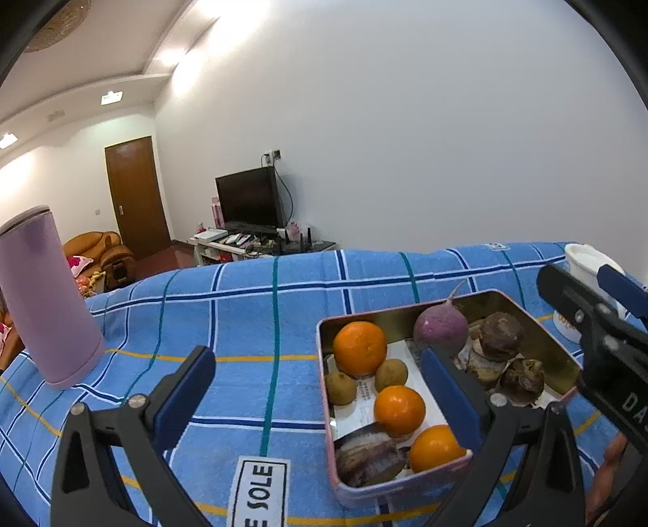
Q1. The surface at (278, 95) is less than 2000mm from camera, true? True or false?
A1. true

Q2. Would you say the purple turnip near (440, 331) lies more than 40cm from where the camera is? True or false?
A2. false

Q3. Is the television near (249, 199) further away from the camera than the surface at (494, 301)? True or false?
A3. true

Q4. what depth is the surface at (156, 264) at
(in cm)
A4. about 316.1cm

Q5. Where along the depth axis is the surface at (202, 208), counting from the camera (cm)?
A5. about 266.5cm

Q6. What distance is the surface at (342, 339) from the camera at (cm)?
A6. about 19.5cm

